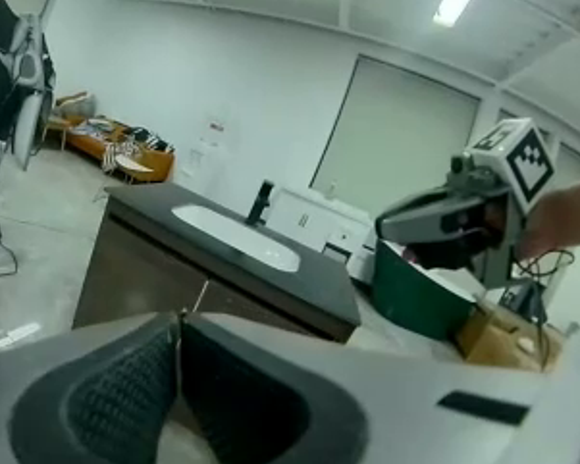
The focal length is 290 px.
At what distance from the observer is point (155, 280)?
81.1 centimetres

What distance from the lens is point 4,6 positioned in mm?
591

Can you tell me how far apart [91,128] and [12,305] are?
3342mm

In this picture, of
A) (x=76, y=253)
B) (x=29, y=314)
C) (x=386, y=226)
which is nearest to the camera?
(x=386, y=226)

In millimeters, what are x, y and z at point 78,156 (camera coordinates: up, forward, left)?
(970, 3222, 2922)

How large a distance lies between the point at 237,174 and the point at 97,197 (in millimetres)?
1784

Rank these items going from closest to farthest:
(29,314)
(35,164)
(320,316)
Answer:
(320,316) → (29,314) → (35,164)

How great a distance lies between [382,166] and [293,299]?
306.9 cm

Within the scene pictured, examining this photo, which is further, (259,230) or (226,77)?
(226,77)

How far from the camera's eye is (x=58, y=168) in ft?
8.28

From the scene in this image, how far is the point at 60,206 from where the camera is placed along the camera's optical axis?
188.0cm

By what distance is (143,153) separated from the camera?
10.562 feet

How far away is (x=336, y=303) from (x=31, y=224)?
1948 mm

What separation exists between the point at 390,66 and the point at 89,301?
376.6cm

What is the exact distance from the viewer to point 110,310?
2.794ft

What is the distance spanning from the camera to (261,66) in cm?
332.2

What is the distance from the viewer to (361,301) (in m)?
3.30

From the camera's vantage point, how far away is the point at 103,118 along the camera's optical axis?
3510mm

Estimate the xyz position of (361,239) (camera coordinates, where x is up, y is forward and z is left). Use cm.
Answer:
(-8.6, 315.4, -72.3)

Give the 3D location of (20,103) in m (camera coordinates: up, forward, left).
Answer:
(0.569, 0.861, 1.234)

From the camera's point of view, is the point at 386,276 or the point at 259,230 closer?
the point at 259,230

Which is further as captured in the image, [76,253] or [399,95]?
[399,95]

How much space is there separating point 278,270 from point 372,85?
321.5 centimetres
